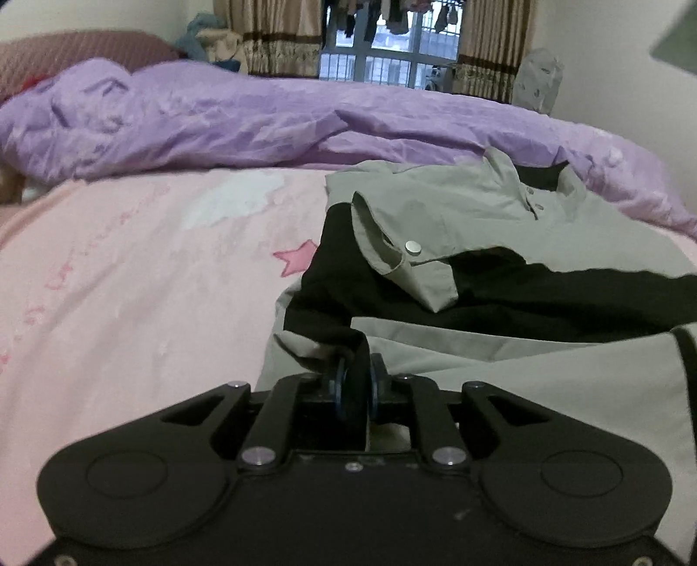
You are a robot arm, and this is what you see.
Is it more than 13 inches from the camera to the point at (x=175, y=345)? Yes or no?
No.
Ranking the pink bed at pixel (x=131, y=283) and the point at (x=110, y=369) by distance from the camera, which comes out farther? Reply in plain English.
The pink bed at pixel (x=131, y=283) is further away.
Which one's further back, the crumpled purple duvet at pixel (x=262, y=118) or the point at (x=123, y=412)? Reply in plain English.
Probably the crumpled purple duvet at pixel (x=262, y=118).
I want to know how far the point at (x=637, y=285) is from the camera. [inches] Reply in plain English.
Roughly 8.6 inches.
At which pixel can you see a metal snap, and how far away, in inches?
(x=413, y=247), 9.0 inches
